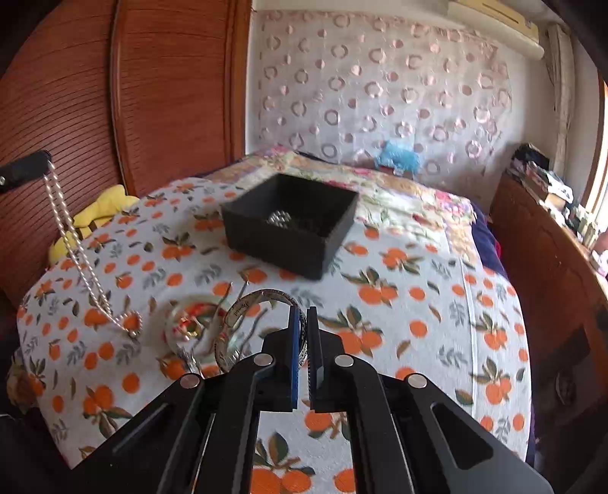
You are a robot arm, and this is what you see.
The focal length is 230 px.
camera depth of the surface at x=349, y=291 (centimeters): 24.5
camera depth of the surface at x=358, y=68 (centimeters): 143.7
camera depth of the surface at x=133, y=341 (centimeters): 17.3
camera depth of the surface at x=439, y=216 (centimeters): 101.4
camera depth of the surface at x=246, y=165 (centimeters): 121.3
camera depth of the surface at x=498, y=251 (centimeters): 86.3
